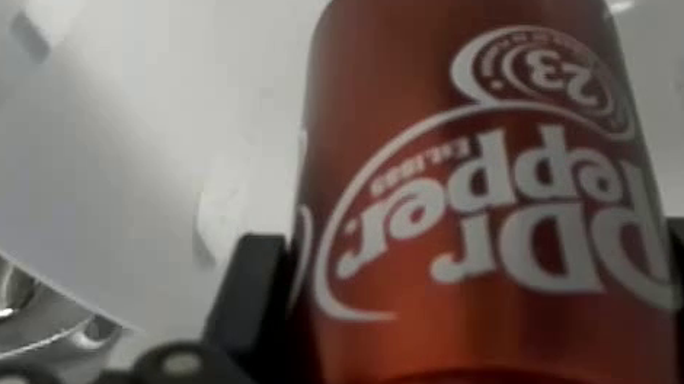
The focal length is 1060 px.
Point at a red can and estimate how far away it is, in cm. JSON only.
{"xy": [485, 287], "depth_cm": 12.9}
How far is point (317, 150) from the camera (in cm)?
16.5
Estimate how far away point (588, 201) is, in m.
0.140
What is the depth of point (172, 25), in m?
0.248
